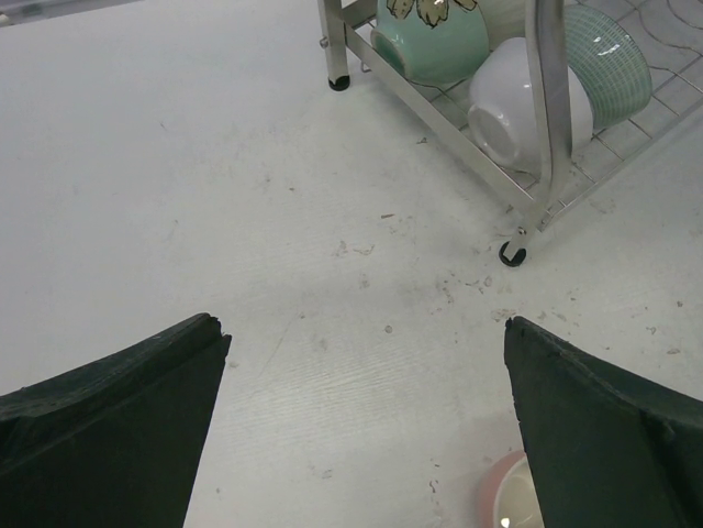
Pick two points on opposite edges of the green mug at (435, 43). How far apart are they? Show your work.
Actual size ≈ 10.0 cm
Endpoints: (371, 43), (488, 43)
Size in the image = 488 - 371 = 117 px
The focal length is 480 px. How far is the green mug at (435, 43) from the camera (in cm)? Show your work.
Depth = focal length · actual size / size in the image = 480 · 10.0 / 117 = 41.0 cm
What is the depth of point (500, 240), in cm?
44.4
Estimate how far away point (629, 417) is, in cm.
7.3
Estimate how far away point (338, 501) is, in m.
0.368
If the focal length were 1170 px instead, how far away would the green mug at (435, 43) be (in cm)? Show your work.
Depth = focal length · actual size / size in the image = 1170 · 10.0 / 117 = 100.0 cm
